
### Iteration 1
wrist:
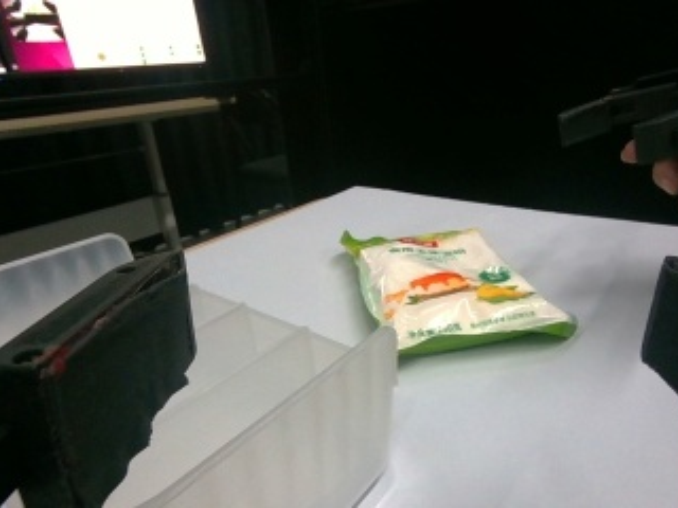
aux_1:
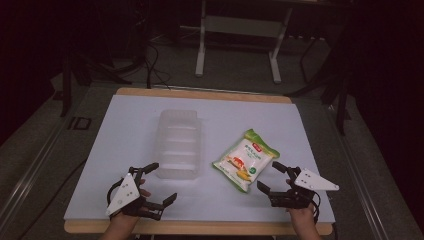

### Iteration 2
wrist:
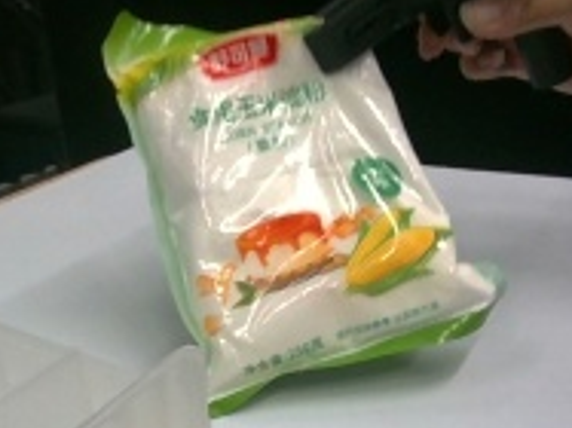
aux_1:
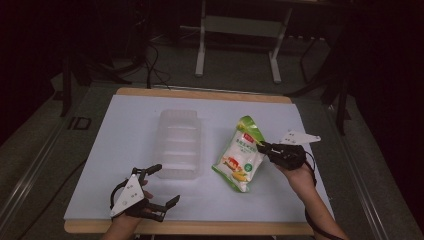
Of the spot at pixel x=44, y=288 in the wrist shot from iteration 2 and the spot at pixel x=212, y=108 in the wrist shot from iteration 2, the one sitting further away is the spot at pixel x=44, y=288 in the wrist shot from iteration 2.
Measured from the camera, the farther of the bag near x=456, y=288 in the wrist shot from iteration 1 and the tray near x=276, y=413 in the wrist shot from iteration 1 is the bag.
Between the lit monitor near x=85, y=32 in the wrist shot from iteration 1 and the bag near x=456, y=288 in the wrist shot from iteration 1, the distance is 171.6 cm.
